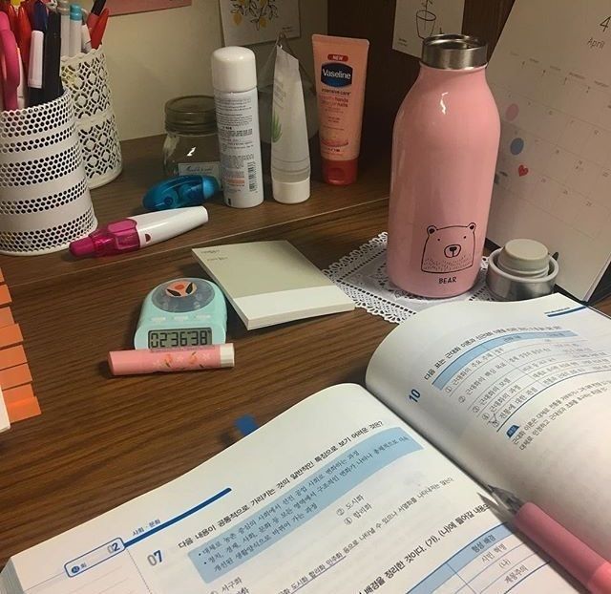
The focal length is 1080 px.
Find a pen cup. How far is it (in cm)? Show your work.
Location: (94, 115)
Edge pixels: (81, 53), (106, 182)
Apparent size = sqrt((106 - 81)**2 + (182 - 53)**2) = 131 px
Real size ~ 11.8 cm
Depth = focal length * real size / apparent size = 1080 * 11.8 / 131 = 97.3 cm
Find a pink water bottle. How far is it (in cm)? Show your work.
Location: (442, 171)
Edge pixels: (429, 295), (457, 35)
Apparent size = sqrt((457 - 429)**2 + (295 - 35)**2) = 262 px
Real size ~ 19.3 cm
Depth = focal length * real size / apparent size = 1080 * 19.3 / 262 = 79.6 cm
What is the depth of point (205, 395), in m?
0.761
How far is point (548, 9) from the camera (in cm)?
85.3
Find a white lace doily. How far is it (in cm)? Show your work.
Location: (379, 286)
Edge pixels: (324, 271), (494, 300)
Apparent size = sqrt((494 - 324)**2 + (300 - 271)**2) = 172 px
Real size ~ 13.8 cm
Depth = focal length * real size / apparent size = 1080 * 13.8 / 172 = 86.7 cm
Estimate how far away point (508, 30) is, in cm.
88.4
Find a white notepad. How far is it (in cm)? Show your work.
Location: (271, 283)
Edge pixels: (195, 256), (353, 307)
Apparent size = sqrt((353 - 195)**2 + (307 - 256)**2) = 166 px
Real size ~ 13.2 cm
Depth = focal length * real size / apparent size = 1080 * 13.2 / 166 = 85.9 cm
